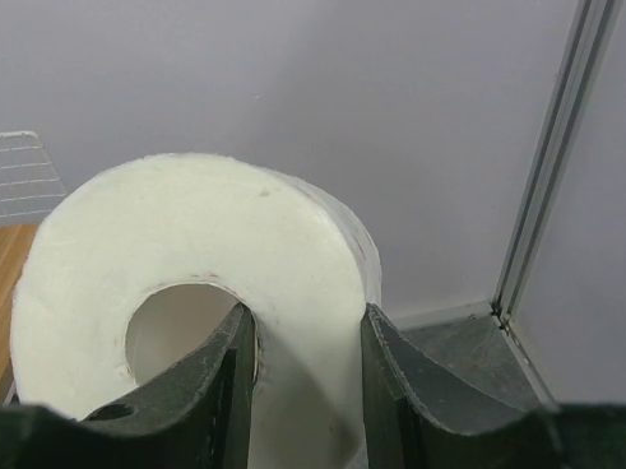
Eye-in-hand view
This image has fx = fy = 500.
The spot at column 168, row 296 has a depth from the camera of 14.2 centimetres.
The z-distance from the camera to the metal post at column 560, row 130 is 59.3 centimetres.
The spot at column 485, row 78 is at a depth of 55.4 centimetres.
The spot at column 422, row 311 lies at roughly 80.3 centimetres from the camera.
The camera is separated from the spot at column 380, row 386 by 10.0 centimetres.
The image puts the spot at column 31, row 232 at a depth of 34.0 centimetres.
The distance from the camera to the spot at column 330, row 89 comes out to 53.2 centimetres.
